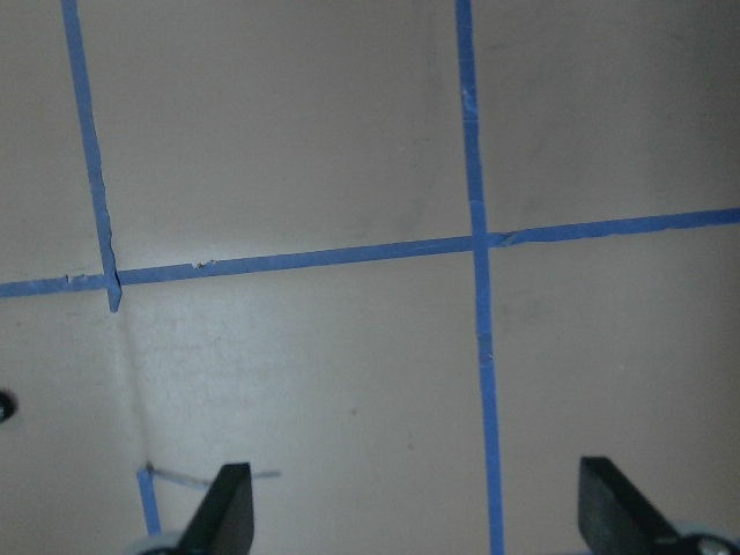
what's the real distance the point at [614, 269] to the point at [412, 496]
Give it in cm. Tell me briefly. They're about 21.2 centimetres apart.
Estimate the distance between the camera and the point at [176, 343]. Give it in cm. Tell me briefly. Depth: 36.9 centimetres.
Could you estimate how far the point at [412, 496] is from the camera, in cm? Tell me briefly. Depth: 38.6 centimetres.
Please report the distance between the lens and the point at [302, 466]. Give it in cm. Tell me briefly. Looks like 38.3 centimetres.
From where this photo was taken, how far away is the point at [298, 532], in cm? Tell me briefly. It's 39.1 centimetres away.
